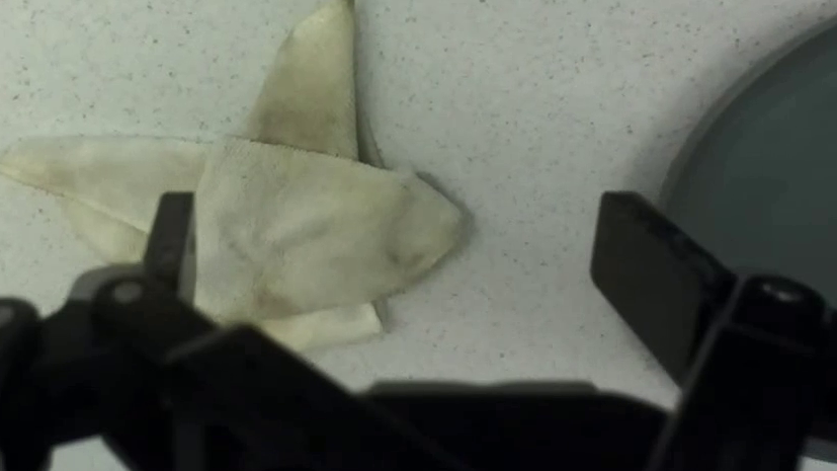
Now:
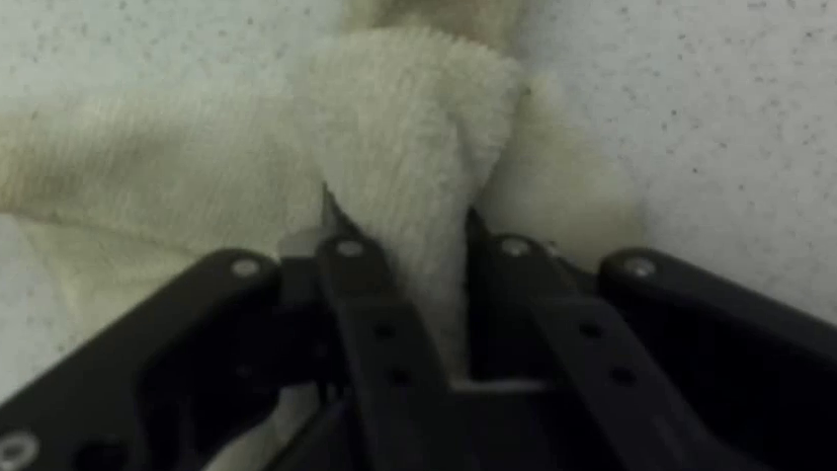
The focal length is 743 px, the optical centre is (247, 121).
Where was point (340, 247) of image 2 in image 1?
on the gripper
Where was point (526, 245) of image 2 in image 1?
on the gripper
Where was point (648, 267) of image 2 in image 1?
on the gripper
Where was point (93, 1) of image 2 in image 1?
[139, 148]
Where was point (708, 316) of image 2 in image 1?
on the gripper
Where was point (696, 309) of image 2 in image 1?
on the gripper
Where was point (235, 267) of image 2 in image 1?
on the gripper
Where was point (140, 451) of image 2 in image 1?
on the gripper
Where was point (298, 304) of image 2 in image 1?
on the gripper
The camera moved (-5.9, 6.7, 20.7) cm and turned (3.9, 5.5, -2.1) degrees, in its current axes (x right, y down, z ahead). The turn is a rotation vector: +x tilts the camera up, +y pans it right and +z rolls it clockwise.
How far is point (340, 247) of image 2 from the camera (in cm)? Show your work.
In image 1: it moves with the camera, so can't triangulate
Depth by eye ≈ 12.8 cm
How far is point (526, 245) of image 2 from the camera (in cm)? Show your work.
In image 1: it moves with the camera, so can't triangulate
Depth by eye ≈ 12.8 cm
